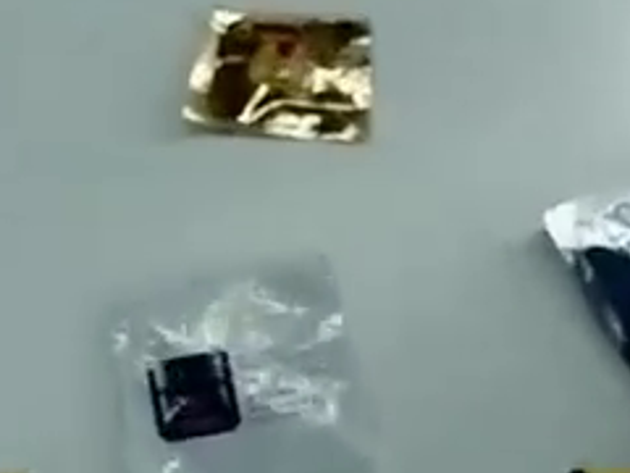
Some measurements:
> The gold foil packet: how wide? Roughly is fine. Write numbers in words.
six centimetres
